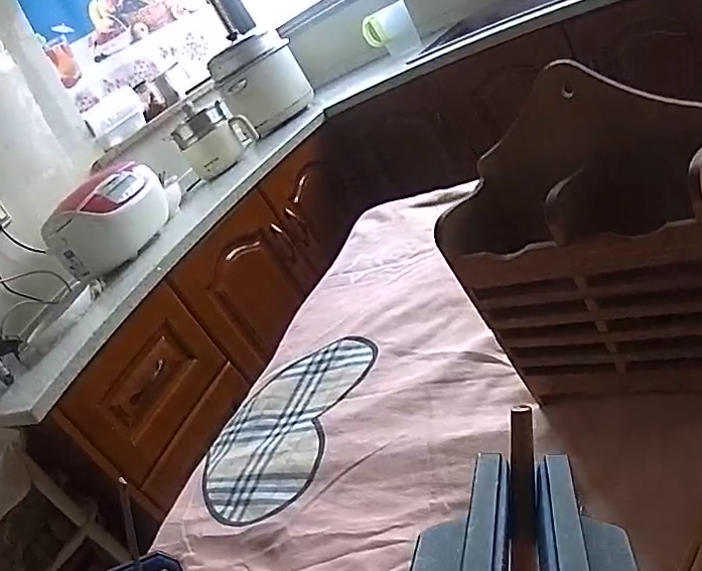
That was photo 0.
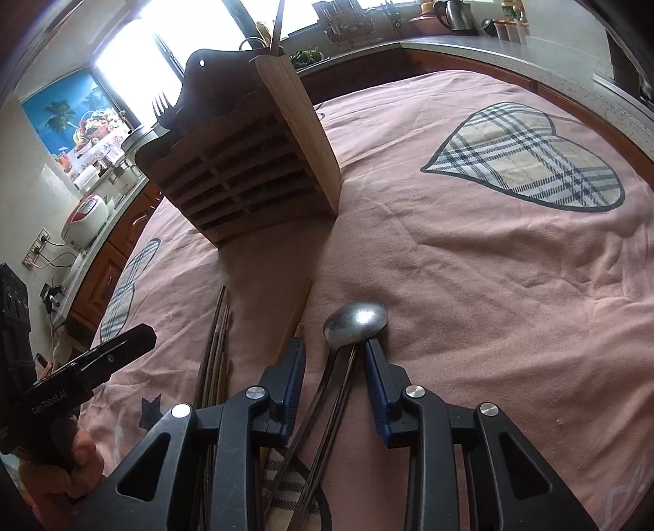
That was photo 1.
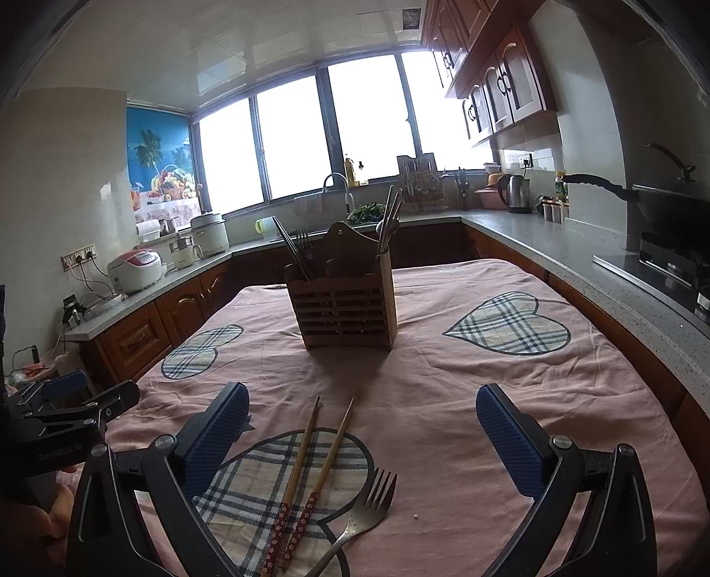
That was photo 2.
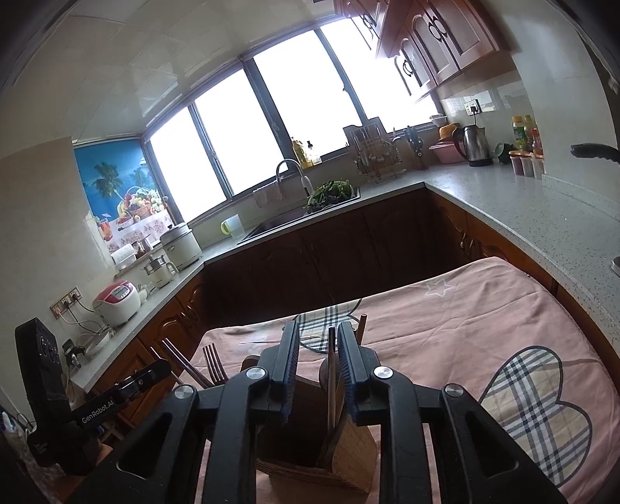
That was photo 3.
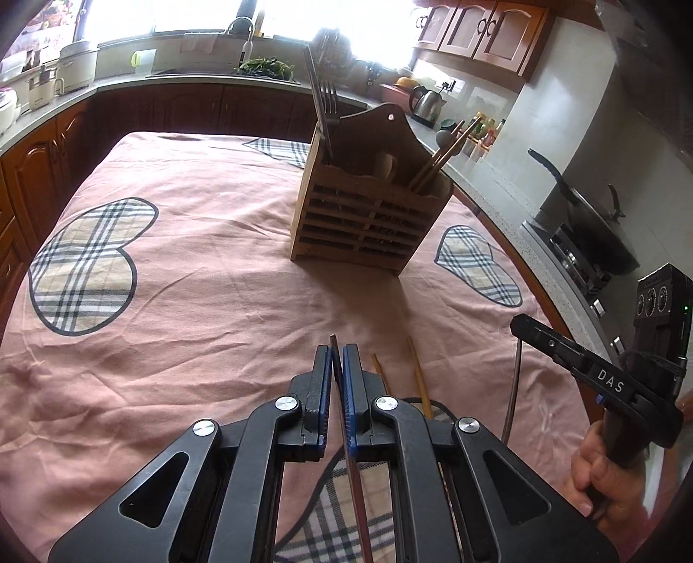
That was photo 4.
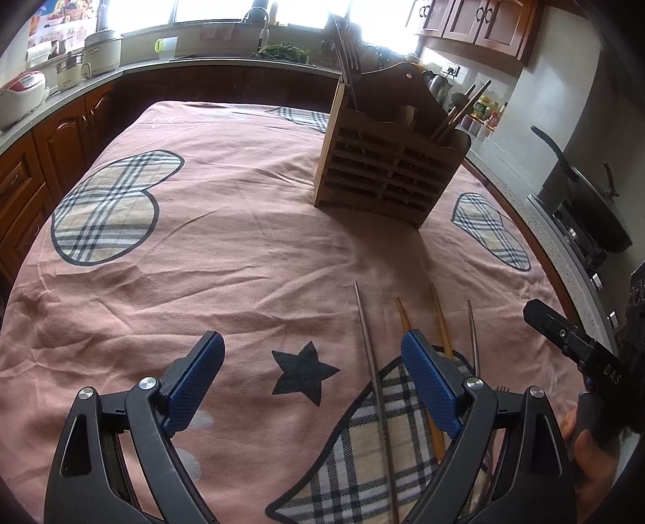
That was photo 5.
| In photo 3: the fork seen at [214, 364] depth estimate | 0.226 metres |
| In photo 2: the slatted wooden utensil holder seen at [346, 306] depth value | 0.383 metres |
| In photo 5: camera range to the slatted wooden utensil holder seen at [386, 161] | 0.227 metres |
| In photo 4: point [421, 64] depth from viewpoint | 1.431 metres |
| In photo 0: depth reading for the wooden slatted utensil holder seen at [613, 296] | 0.285 metres |
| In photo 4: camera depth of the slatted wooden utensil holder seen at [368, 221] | 0.265 metres |
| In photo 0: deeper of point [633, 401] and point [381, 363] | Point [381, 363] |
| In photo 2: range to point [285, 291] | 0.736 metres |
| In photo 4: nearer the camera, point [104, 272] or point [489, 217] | Point [104, 272] |
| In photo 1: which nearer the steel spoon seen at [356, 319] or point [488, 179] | The steel spoon seen at [356, 319] |
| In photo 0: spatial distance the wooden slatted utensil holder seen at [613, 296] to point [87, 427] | 1.007 metres |
